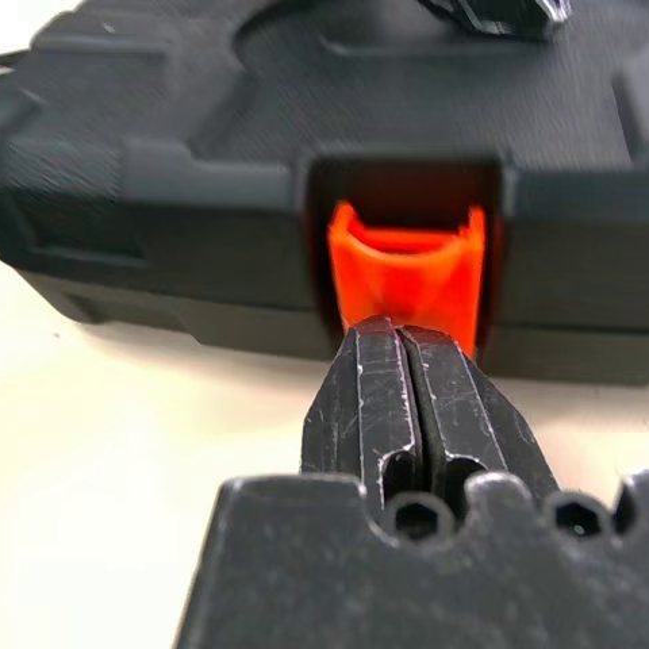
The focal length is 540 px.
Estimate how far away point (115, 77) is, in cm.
12.6
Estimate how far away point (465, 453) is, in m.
0.06
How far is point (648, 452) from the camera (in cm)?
12.1
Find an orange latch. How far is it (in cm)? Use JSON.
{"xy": [406, 269], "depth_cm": 8.6}
